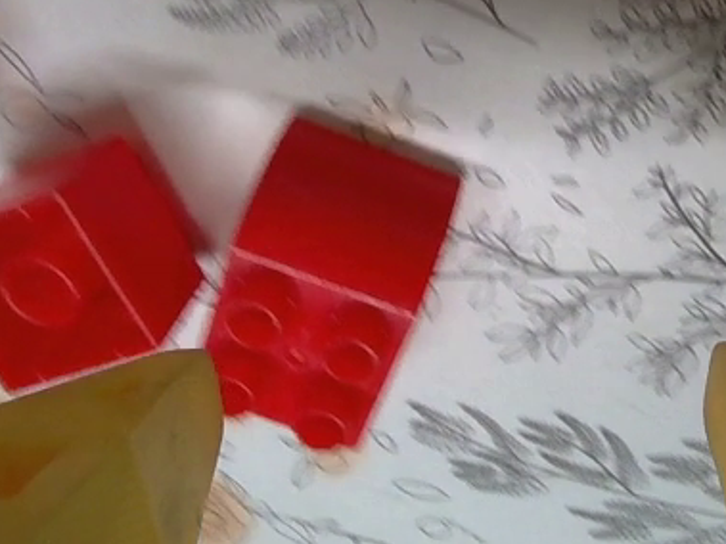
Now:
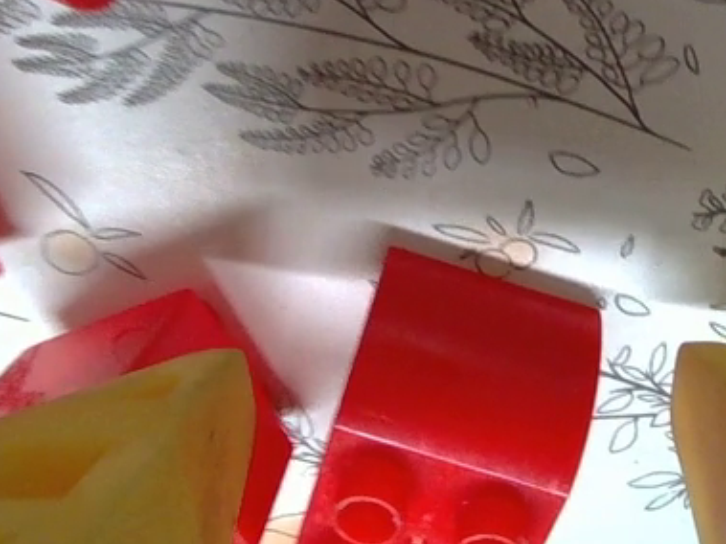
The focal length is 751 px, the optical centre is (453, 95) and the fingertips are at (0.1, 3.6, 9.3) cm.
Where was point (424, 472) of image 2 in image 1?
[304, 292]
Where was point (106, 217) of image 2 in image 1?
[54, 79]
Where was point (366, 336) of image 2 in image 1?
[262, 178]
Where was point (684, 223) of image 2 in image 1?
[532, 107]
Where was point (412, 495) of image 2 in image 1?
[293, 308]
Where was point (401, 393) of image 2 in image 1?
[288, 226]
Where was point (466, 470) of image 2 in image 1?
[339, 294]
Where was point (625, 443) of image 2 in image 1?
[483, 298]
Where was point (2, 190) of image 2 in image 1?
out of view
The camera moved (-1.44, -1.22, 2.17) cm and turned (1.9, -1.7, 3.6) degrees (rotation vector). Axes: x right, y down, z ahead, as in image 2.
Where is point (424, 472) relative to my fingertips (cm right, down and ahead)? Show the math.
Same point in image 1: (304, 292)
Lens distortion: small
With the camera's turn undone = (304, 292) rotated by (-1.9, 1.7, -3.6) degrees = (339, 326)
Shift in y = 326 − 472 = -146 px
Pixels from centre = 326 − 95 = 231 px
Depth = (focal length × move down − pixels from centre × move ahead) ÷ shift = (751 × (-1.22) − 231 × 2.17) ÷ (-146) = (-916.22 − 501.27) ÷ (-146) = -1417.49 ÷ (-146) = 9.7 cm
Right of the camera = (x − centre x) × depth ÷ focal length = (424 − 453) × 9.7 ÷ 751 = -0.4 cm
Down from the camera = (y − centre y) × depth ÷ focal length = (472 − 95) × 9.7 ÷ 751 = 4.9 cm
From the fingertips = (right, down, depth) − fingertips = (-0.4, 4.9, 9.7) − (0.1, 3.6, 9.3) = (-0.5, 1.3, 0.4) cm
Between the fingers? maybe
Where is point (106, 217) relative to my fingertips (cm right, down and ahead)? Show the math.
Same point in image 1: (54, 79)
Lens distortion: small
With the camera's turn undone = (54, 79) rotated by (-1.9, 1.7, -3.6) degrees = (83, 128)
Shift in y = 128 − 217 = -89 px
Pixels from centre = 128 − 95 = 33 px
Depth = (focal length × move down − pixels from centre × move ahead) ÷ shift = (751 × (-1.22) − 33 × 2.17) ÷ (-89) = (-916.22 − 71.61) ÷ (-89) = -987.83 ÷ (-89) = 11.1 cm
Right of the camera = (x − centre x) × depth ÷ focal length = (106 − 453) × 11.1 ÷ 751 = -5.1 cm
Down from the camera = (y − centre y) × depth ÷ focal length = (217 − 95) × 11.1 ÷ 751 = 1.8 cm
From the fingertips = (right, down, depth) − fingertips = (-5.1, 1.8, 11.1) − (0.1, 3.6, 9.3) = (-5.2, -1.8, 1.8) cm
Between the fingers? no
